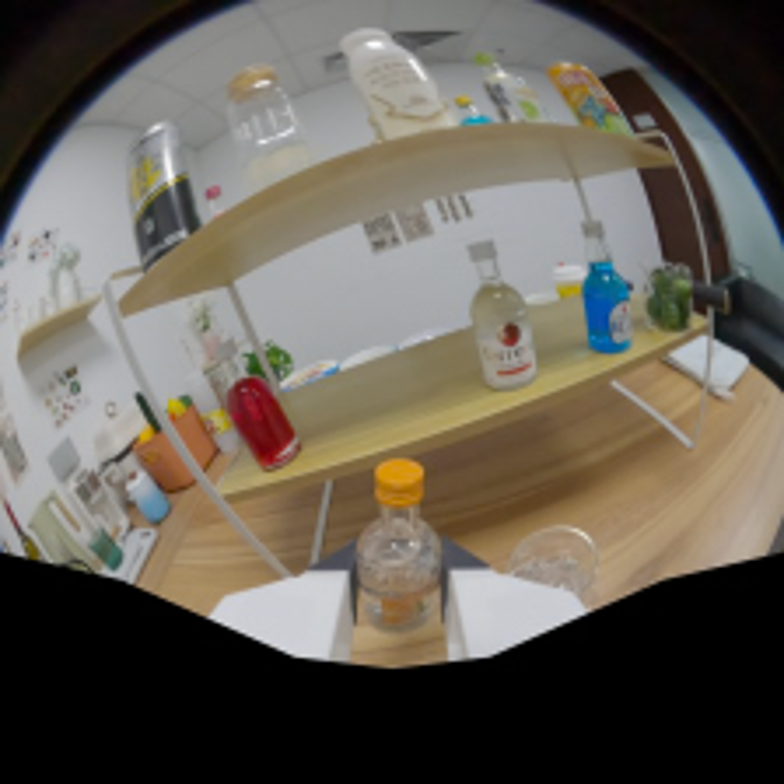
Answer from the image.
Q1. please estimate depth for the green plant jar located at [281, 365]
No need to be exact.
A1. about 139 cm

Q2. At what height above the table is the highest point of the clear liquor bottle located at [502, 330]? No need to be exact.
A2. about 25 cm

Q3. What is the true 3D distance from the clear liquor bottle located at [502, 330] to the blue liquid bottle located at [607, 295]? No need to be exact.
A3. about 9 cm

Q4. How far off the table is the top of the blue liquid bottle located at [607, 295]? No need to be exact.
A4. about 25 cm

